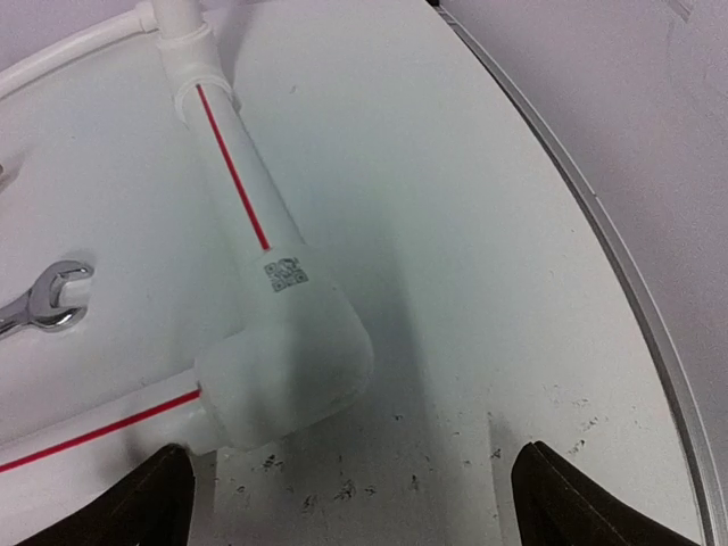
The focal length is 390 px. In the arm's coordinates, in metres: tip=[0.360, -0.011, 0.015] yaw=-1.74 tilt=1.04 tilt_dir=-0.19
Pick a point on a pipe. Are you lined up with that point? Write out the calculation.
Pipe: pixel (138, 22)
Going straight down, the gripper lands at: (352, 477)
Offset right in the image ≈ -0.205 m
Offset up in the image ≈ 0.358 m
Image right, in the arm's axes = (cos(yaw), sin(yaw)) = (cos(-1.74), sin(-1.74)) = (-0.168, -0.986)
Image up, in the arm's axes = (-sin(yaw), cos(yaw)) = (0.986, -0.168)
Move = offset right × image right + offset up × image up = -0.205 × (-0.168, -0.986) + 0.358 × (0.986, -0.168) = (0.387, 0.142) m
New position = tip + move = (0.360, -0.011) + (0.387, 0.142) = (0.747, 0.131) m
Distance to move = √(0.387² + 0.142²) = 0.412 m
Lined up (within 0.02 m)? 0.412 ≥ 0.02, so no
